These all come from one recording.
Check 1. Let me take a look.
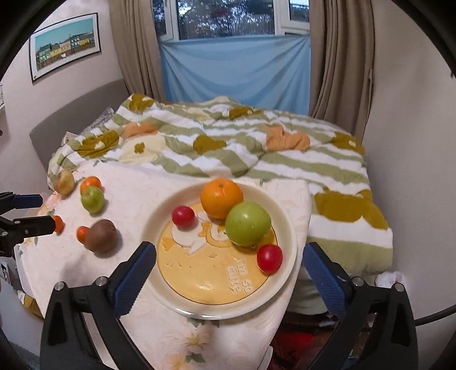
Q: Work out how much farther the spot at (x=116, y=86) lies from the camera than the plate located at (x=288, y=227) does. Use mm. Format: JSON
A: {"answer_mm": 1020}
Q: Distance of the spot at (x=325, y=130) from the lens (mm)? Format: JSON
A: {"answer_mm": 810}
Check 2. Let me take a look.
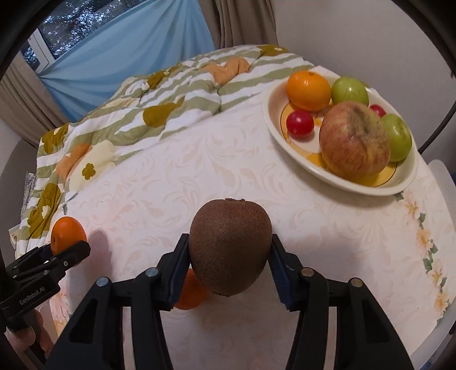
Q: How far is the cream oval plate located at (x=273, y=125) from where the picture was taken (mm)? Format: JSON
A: {"answer_mm": 157}
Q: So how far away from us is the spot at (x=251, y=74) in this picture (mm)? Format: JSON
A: {"answer_mm": 614}
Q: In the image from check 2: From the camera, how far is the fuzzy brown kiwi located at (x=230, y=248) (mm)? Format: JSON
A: {"answer_mm": 88}
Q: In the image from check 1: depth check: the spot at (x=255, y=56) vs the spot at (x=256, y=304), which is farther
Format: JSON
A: {"answer": "spot at (x=255, y=56)"}
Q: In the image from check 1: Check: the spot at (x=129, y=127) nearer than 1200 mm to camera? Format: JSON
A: {"answer": true}
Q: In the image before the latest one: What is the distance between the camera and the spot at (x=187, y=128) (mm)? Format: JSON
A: {"answer_mm": 872}
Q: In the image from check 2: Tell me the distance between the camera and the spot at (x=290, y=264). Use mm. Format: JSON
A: {"answer_mm": 79}
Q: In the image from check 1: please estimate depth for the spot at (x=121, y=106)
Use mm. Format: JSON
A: {"answer_mm": 1006}
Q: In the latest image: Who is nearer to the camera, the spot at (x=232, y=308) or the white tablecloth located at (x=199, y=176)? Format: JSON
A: {"answer": "spot at (x=232, y=308)"}
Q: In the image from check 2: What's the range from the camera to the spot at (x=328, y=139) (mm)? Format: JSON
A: {"answer_mm": 116}
